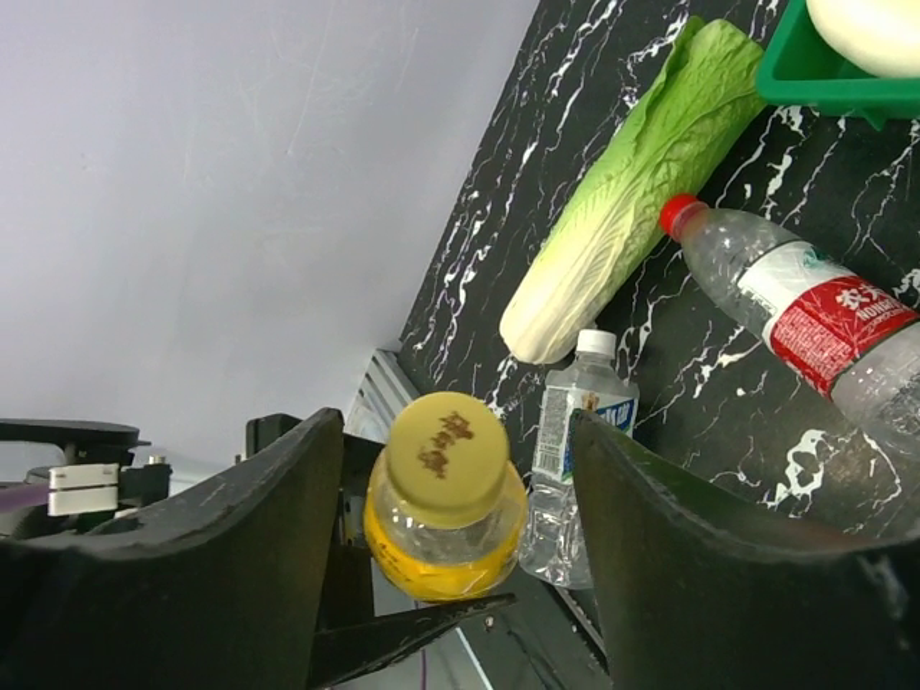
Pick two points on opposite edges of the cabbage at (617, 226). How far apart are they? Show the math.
Physical size ≈ 29.1 cm
Edge pixels: (527, 363), (745, 34)
Apparent size = √((745 − 527)² + (363 − 34)²) = 395 px
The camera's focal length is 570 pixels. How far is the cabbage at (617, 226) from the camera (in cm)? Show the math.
Distance from the camera = focal length × physical size ÷ apparent size = 570 × 29.1 ÷ 395 = 42.0 cm
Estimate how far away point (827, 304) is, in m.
0.297
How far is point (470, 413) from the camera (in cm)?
14.0
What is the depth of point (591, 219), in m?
0.435
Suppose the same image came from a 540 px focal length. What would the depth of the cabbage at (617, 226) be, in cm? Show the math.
Distance from the camera = focal length × physical size ÷ apparent size = 540 × 29.1 ÷ 395 = 39.8 cm
